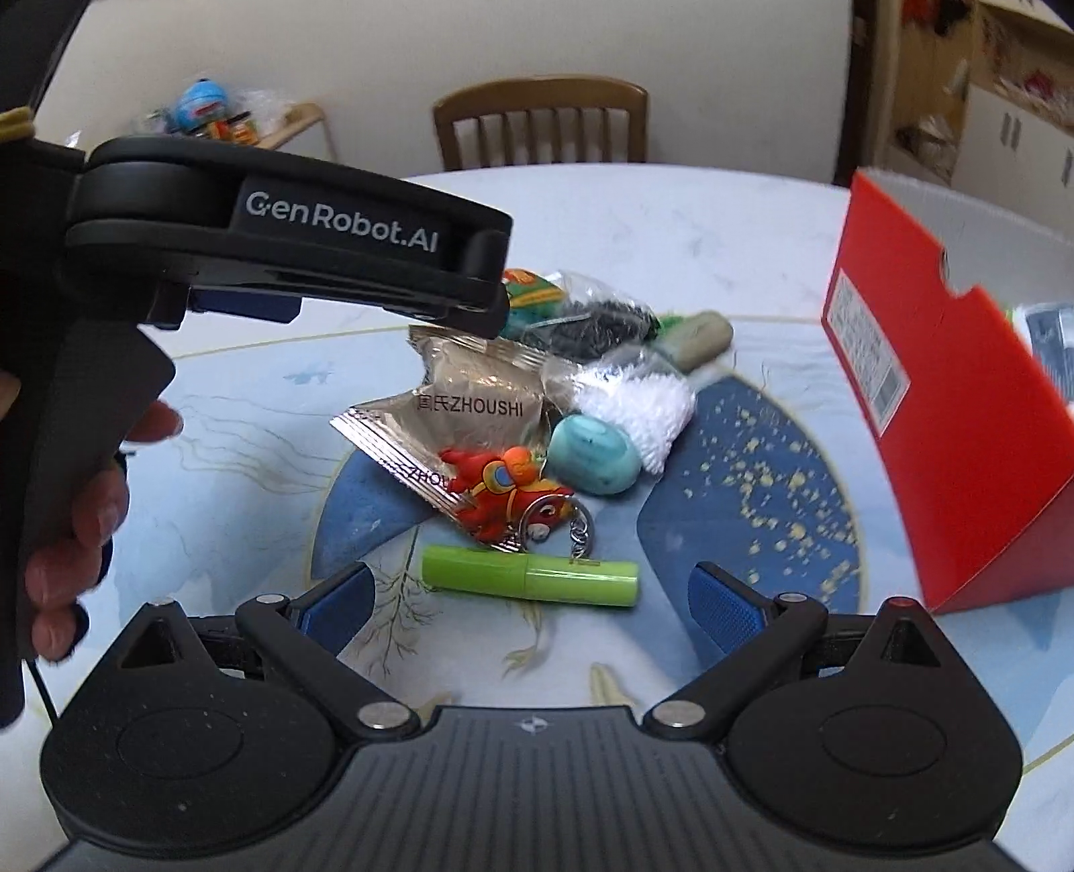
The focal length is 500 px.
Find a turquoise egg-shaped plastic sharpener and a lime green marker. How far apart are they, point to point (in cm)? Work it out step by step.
Turquoise egg-shaped plastic sharpener: at (595, 458), depth ≈ 19.8 cm
Lime green marker: at (520, 576), depth ≈ 17.8 cm
Gap in the image plane ≈ 5.1 cm
Depth gap = 19.8 - 17.8 = 2.0 cm
Distance = √(gap in the image plane² + depth gap²) = √(5.1² + 2.0²) = 5.5 cm
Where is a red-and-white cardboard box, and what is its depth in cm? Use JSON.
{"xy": [919, 286], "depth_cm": 16.6}
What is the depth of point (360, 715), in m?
0.055
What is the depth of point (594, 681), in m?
0.163
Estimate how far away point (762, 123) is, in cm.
93.5
